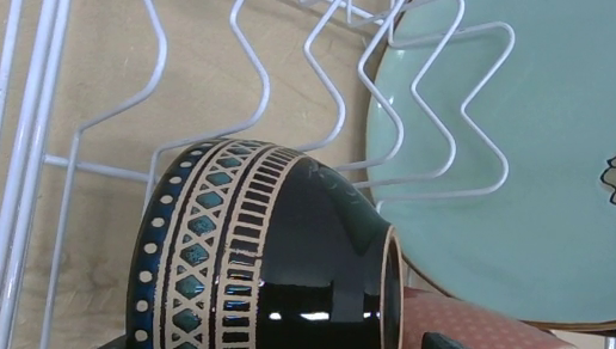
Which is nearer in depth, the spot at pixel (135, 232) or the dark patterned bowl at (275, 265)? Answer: dark patterned bowl at (275, 265)
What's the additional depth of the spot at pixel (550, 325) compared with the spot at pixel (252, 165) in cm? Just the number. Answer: 7.7
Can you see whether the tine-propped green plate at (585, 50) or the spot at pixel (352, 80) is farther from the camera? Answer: spot at pixel (352, 80)
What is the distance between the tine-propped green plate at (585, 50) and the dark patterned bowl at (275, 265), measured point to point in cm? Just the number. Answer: 18.6
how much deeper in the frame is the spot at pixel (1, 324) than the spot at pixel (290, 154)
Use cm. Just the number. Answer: 5.3
